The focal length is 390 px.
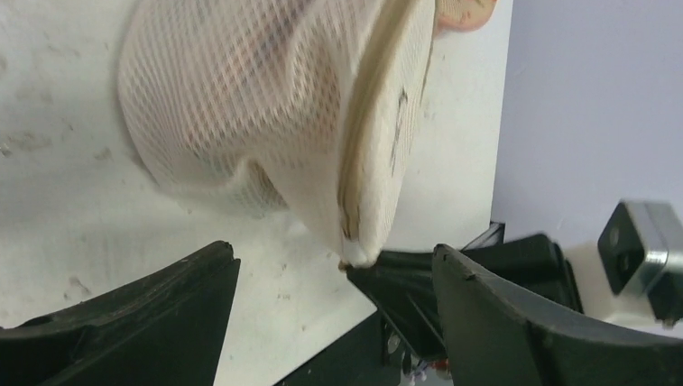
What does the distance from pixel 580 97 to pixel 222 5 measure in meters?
0.624

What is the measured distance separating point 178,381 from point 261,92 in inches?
4.35

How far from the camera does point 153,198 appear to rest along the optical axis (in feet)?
0.753

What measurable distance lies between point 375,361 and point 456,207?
246mm

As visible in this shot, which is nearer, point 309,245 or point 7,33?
point 7,33

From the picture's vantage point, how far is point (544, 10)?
623 millimetres

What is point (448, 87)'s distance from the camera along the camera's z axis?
48.9 cm

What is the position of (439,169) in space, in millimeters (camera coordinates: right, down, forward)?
(129, -31, 511)

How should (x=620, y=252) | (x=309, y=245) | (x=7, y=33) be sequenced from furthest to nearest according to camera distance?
(x=309, y=245)
(x=620, y=252)
(x=7, y=33)

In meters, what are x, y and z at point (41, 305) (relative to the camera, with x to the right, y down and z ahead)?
(-0.151, 0.057, 0.194)

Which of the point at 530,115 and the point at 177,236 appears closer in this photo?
the point at 177,236

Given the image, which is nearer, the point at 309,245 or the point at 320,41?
the point at 320,41

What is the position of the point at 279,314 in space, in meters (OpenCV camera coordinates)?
(-0.053, 0.102, 0.326)

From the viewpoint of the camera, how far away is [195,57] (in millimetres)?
174

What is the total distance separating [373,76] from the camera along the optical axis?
0.145m

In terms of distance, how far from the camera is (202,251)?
0.128 metres

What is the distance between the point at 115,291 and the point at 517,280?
0.704 feet

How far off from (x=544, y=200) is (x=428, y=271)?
1.791 ft

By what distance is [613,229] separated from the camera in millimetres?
211

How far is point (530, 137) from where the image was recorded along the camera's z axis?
2.223 ft

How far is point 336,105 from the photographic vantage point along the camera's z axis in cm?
15.1

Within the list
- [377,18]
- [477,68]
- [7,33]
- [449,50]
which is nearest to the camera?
[377,18]

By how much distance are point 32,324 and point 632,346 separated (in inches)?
3.76
